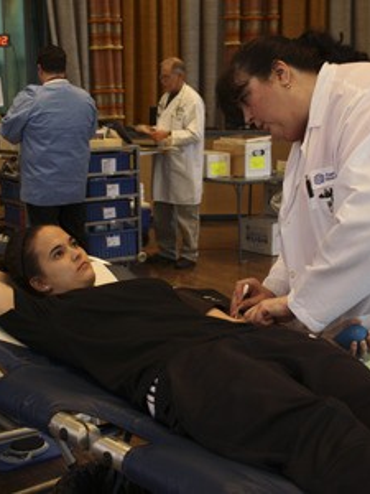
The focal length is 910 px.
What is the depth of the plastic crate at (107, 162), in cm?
503.9
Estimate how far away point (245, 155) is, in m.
5.805
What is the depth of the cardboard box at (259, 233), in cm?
597.7
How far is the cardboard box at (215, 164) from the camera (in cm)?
587.5
